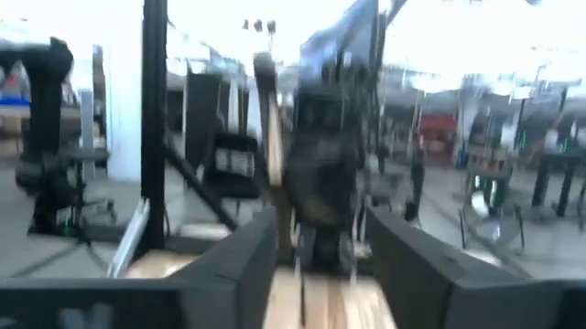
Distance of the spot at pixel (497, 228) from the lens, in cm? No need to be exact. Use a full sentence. Along the camera's viewing axis, the spot at pixel (497, 228) is 282 cm out.
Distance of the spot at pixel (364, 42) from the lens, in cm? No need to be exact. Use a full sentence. Along the camera's viewing axis, the spot at pixel (364, 42) is 81 cm out.
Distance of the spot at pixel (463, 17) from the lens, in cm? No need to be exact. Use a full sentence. Along the camera's viewing axis, the spot at pixel (463, 17) is 363 cm out.
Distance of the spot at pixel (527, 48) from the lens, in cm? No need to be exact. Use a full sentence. Along the camera's viewing axis, the spot at pixel (527, 48) is 361 cm out.
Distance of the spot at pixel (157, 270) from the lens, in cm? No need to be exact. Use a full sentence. Along the camera's viewing axis, the spot at pixel (157, 270) is 54 cm out.
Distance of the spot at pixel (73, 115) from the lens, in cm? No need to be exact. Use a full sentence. Along the camera's viewing axis, the spot at pixel (73, 115) is 353 cm out.
